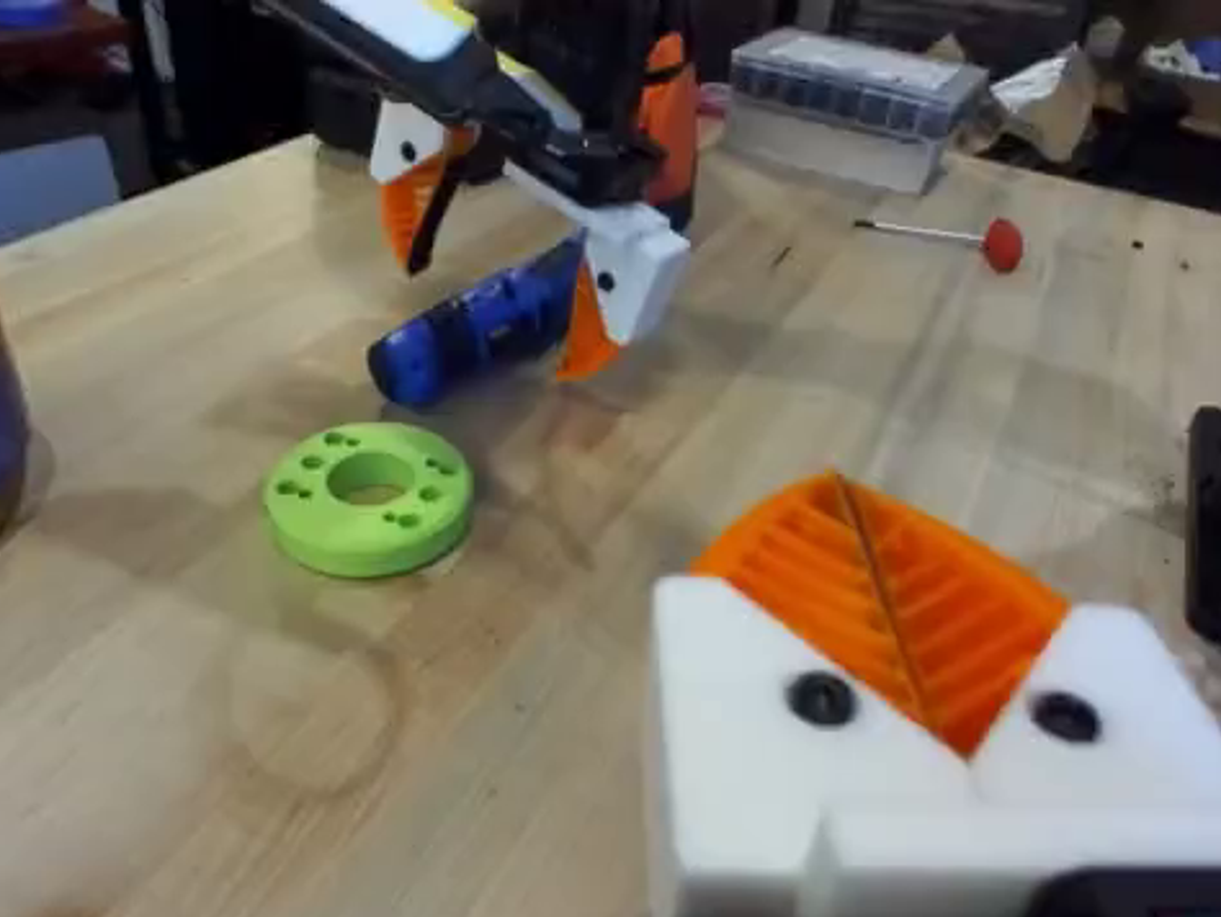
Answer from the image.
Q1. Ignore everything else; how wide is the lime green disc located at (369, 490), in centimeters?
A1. 8.6

